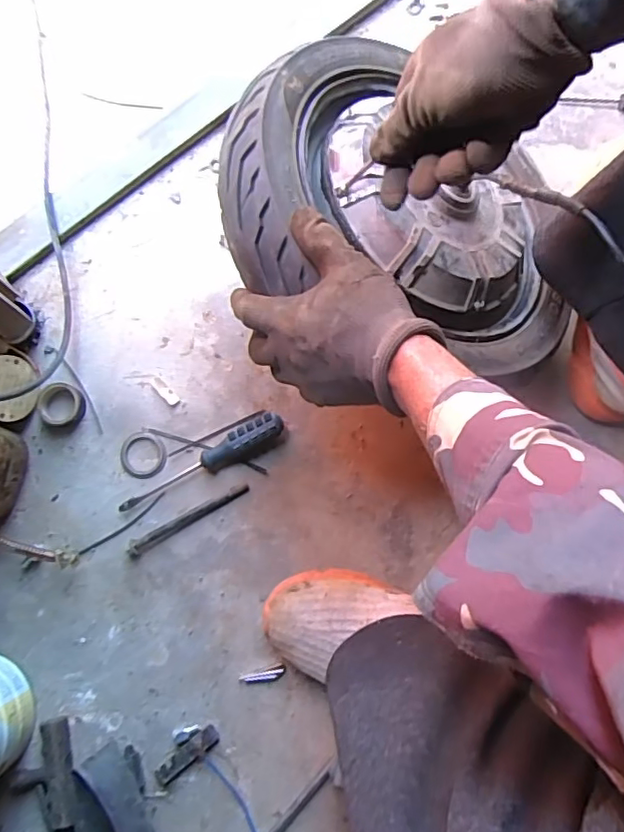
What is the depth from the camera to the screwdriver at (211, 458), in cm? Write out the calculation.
Opposite edges: (119, 511), (283, 421)
Real span across the line of sight ~ 19.8 cm
Span in pixels = sqrt((283 - 119)**2 + (511 - 421)**2) = 187 px
Focal length ~ 570 px
Distance = focal length * real span / span in pixels = 570 * 19.8 / 187 = 60.4 cm
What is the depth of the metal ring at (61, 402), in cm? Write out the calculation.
Opposite edges: (37, 405), (85, 405)
Real span across the line of sight ~ 5.2 cm
Span in pixels = 85 - 37 = 48 px
Distance = focal length * real span / span in pixels = 570 * 5.2 / 48 = 61.8 cm
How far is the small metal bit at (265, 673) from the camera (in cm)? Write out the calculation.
Opposite edges: (239, 682), (286, 668)
Real span across the line of sight ~ 5.0 cm
Span in pixels = sqrt((286 - 239)**2 + (682 - 668)**2) = 49 px
Distance = focal length * real span / span in pixels = 570 * 5.0 / 49 = 58.2 cm
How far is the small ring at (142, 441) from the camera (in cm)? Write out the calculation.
Opposite edges: (144, 431), (144, 479)
Real span across the line of sight ~ 5.3 cm
Span in pixels = 479 - 431 = 48 px
Distance = focal length * real span / span in pixels = 570 * 5.3 / 48 = 62.9 cm
